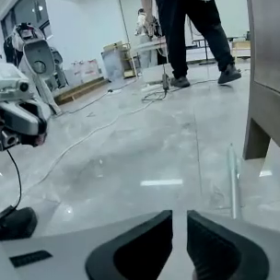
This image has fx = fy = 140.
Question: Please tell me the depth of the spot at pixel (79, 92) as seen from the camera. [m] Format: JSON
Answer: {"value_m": 2.79}

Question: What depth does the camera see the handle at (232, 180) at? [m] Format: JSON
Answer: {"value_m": 0.27}

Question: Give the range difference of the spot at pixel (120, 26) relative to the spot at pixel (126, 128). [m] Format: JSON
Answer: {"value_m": 2.68}

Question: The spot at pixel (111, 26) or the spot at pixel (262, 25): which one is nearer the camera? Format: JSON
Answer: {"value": "spot at pixel (262, 25)"}

